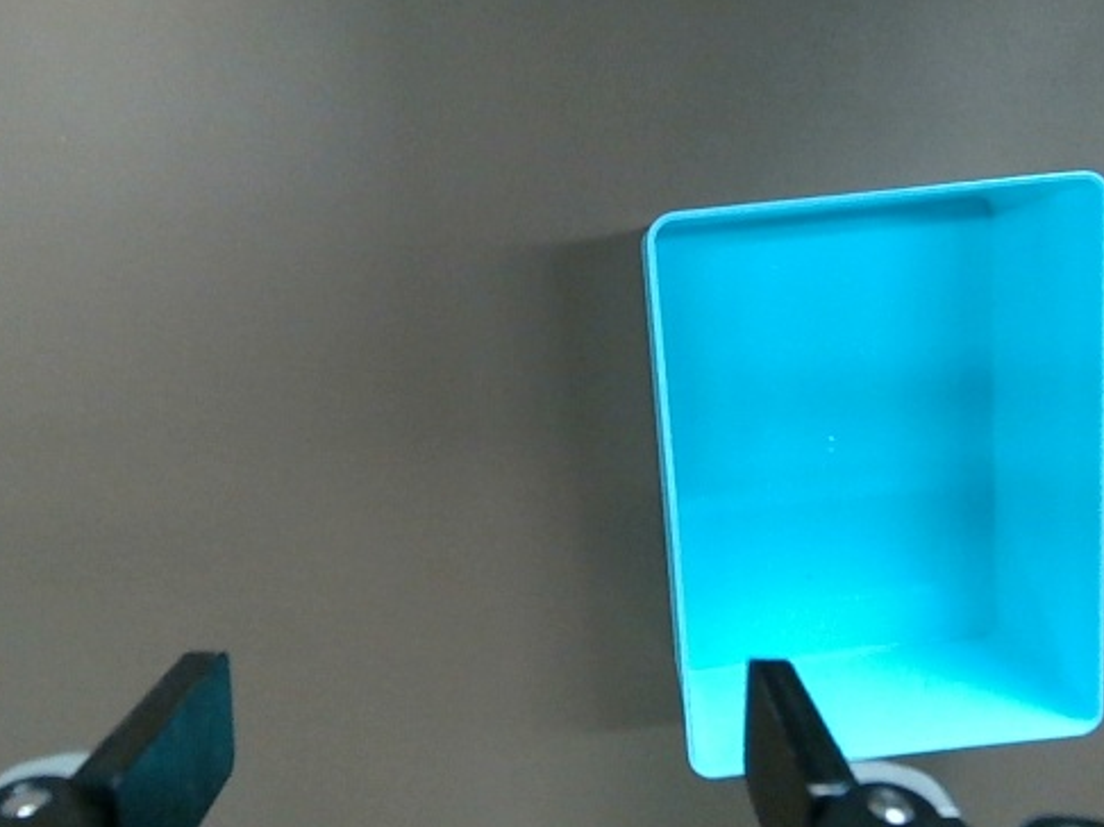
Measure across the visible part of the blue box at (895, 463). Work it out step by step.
Real span ≈ 31.9 cm
Edge pixels: (873, 194), (920, 753)
Apparent span = √((920 − 873)² + (753 − 194)²) = 561 px
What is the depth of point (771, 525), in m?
0.562
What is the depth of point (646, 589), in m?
0.563
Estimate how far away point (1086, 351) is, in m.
0.466
